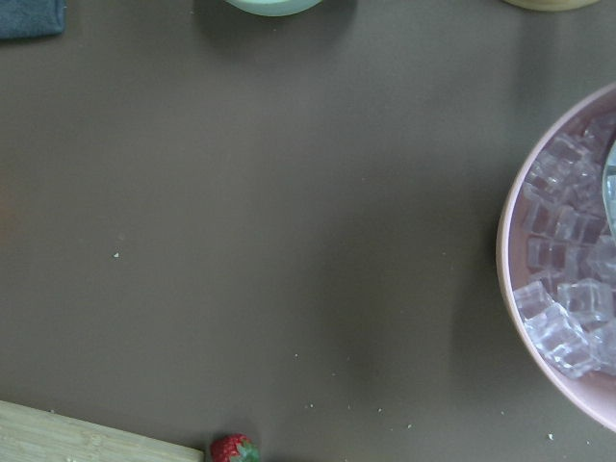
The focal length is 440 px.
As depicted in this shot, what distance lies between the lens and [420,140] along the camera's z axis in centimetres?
34.1

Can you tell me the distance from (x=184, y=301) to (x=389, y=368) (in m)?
0.169

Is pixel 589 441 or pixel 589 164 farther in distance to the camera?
pixel 589 441

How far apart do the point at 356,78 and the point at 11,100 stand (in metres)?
0.303

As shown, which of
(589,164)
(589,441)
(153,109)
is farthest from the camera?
(153,109)

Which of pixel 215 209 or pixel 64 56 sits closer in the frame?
pixel 215 209

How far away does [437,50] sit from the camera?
343 mm

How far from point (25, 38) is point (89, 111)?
3.73 inches

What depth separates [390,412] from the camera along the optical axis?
0.332m

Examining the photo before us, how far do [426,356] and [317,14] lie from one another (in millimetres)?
281

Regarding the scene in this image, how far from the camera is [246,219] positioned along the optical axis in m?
0.356

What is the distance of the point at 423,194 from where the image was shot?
13.32 inches

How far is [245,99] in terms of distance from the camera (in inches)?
14.24

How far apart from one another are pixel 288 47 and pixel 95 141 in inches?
7.10

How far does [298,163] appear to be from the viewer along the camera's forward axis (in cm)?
35.3

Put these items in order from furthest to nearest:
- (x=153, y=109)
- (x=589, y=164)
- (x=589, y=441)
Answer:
1. (x=153, y=109)
2. (x=589, y=441)
3. (x=589, y=164)

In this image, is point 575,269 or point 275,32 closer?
point 575,269

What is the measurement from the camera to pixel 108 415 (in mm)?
361

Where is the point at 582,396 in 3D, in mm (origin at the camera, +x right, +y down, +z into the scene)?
(152, 92, 246)

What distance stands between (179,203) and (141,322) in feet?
0.334

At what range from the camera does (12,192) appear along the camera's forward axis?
385 mm

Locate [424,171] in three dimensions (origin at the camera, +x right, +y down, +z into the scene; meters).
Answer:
(0.088, -0.044, 0.339)

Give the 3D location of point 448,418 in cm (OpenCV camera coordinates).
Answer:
(10.2, 13.9, 32.7)
